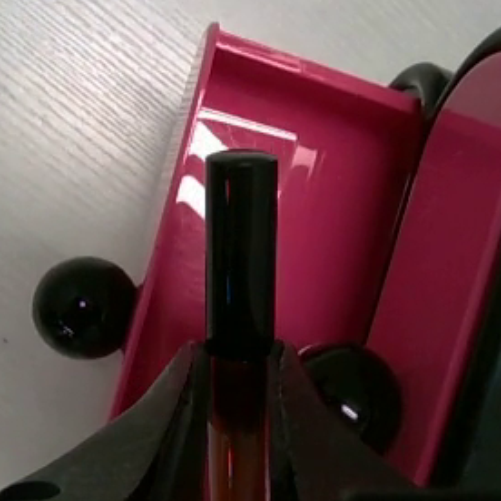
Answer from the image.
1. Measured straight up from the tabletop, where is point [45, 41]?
0 mm.
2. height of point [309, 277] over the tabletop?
76 mm.
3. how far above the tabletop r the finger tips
161 mm.
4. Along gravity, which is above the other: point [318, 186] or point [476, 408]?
Point [476, 408].
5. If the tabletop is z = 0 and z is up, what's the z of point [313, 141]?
78 mm.
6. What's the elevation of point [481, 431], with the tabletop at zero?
183 mm.
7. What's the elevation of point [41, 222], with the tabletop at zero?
0 mm.
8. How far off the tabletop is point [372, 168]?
79 mm.
